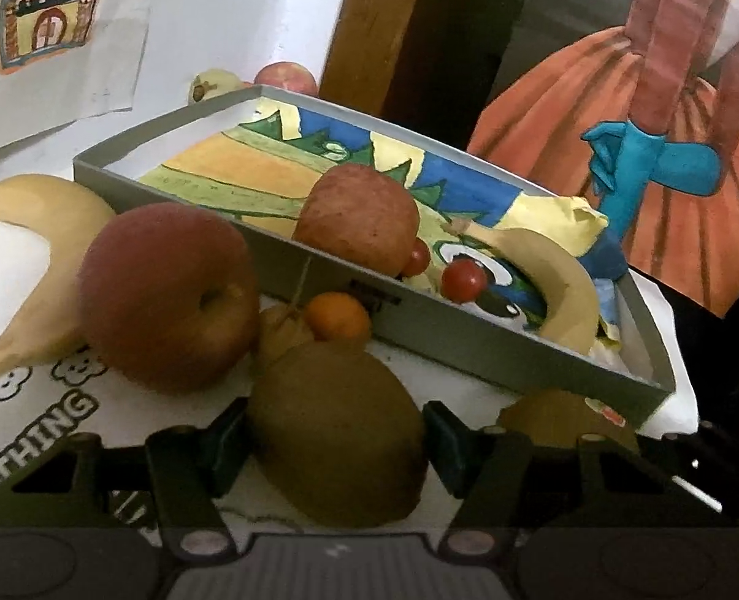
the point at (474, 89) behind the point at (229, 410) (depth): 0.501 m
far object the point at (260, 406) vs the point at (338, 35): the point at (338, 35)
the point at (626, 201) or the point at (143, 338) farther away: the point at (626, 201)
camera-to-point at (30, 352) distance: 0.132 m
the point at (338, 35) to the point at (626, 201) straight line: 0.513 m
